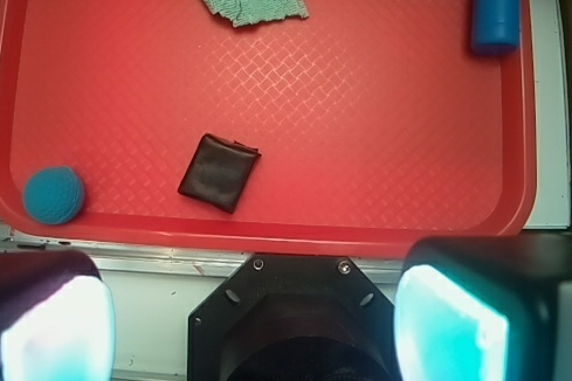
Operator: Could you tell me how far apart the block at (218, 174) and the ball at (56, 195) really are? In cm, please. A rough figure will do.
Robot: 11 centimetres.
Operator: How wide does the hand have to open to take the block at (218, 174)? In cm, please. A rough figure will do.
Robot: 4 centimetres.
